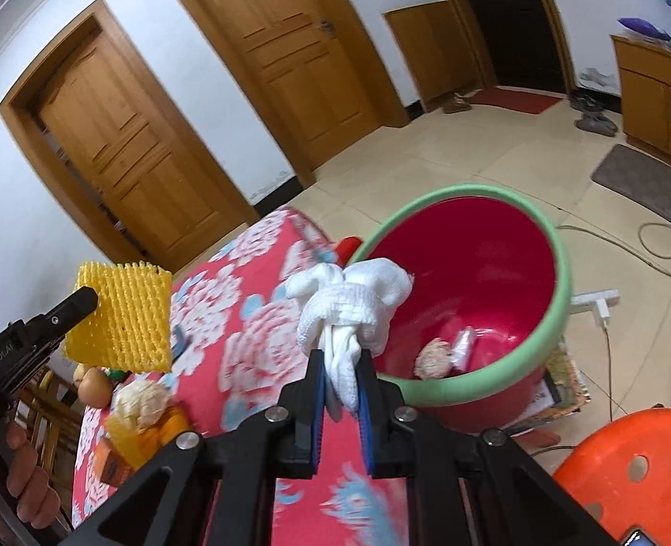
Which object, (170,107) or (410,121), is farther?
(410,121)

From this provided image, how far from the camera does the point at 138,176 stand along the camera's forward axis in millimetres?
1631

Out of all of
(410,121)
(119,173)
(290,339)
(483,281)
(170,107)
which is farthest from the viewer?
(410,121)

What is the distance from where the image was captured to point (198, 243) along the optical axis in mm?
2039

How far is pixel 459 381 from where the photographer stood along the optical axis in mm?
171

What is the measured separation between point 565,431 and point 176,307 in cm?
81.9

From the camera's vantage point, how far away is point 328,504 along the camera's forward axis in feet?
0.457

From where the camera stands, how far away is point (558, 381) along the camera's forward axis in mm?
318

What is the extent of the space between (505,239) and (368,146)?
6.216ft

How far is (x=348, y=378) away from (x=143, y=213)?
224.7cm

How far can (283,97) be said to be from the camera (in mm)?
1763

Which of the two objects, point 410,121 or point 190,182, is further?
point 410,121

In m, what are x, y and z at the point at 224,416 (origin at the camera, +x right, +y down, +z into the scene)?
(-0.099, 0.127, 0.226)

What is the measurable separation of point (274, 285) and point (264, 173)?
1.646 m

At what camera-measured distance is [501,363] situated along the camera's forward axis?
0.164 meters

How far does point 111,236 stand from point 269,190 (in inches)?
45.69

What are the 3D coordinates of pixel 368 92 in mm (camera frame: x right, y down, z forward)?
(255, -1418, 1988)

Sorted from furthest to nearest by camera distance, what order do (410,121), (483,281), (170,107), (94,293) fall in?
(410,121), (170,107), (483,281), (94,293)

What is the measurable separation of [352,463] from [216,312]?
0.261 metres

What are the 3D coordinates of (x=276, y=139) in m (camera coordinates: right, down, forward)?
(-0.372, -0.846, 1.703)

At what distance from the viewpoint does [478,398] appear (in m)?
0.168

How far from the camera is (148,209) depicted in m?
1.784
